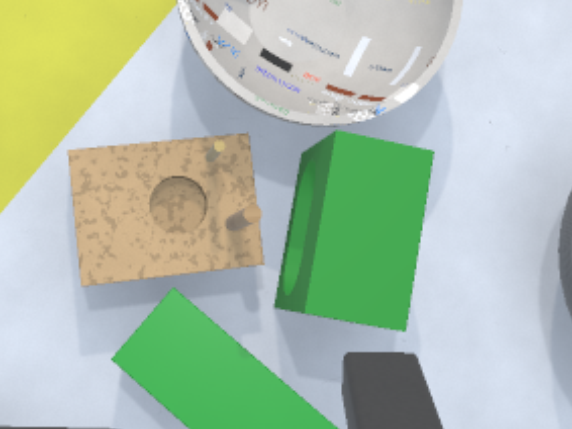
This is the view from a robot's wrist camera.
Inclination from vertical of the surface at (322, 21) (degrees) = 90
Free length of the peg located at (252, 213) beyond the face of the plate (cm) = 6.0
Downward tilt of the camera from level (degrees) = 78
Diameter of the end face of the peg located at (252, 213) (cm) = 0.7
